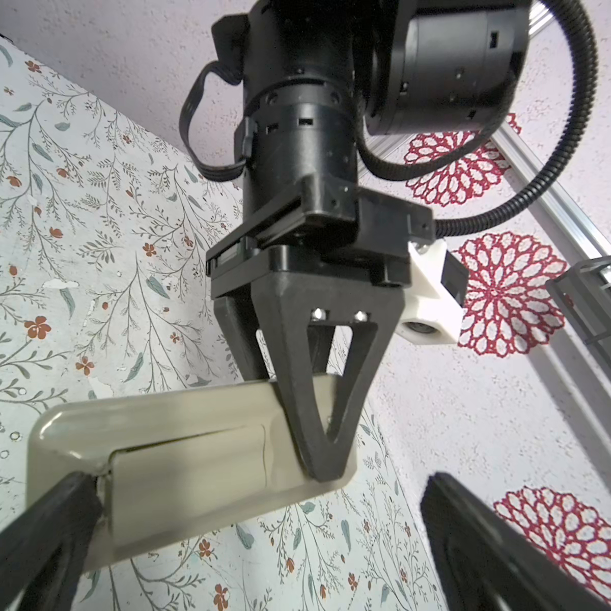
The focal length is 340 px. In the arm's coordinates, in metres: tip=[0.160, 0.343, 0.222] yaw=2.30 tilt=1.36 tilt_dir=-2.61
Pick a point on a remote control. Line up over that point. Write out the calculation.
Remote control: pixel (189, 454)
Spot straight below the gripper: (195, 518)
Gap right in the image: about -0.010 m
Gap up in the image: about 0.014 m
Image right, in the arm's axes = (cos(yaw), sin(yaw)) = (cos(2.30), sin(2.30)) = (-0.666, 0.746)
Image up, in the arm's axes = (-sin(yaw), cos(yaw)) = (-0.746, -0.666)
Move = gap right * image right + gap up * image up = -0.010 * (-0.666, 0.746) + 0.014 * (-0.746, -0.666) = (-0.004, -0.017) m
New position = tip + move = (0.160, 0.343) + (-0.004, -0.017) = (0.156, 0.326) m
Length of the move = sqrt((-0.004)^2 + (-0.017)^2) = 0.017 m
Lined up before moving (within 0.02 m)? 0.017 < 0.02, so yes
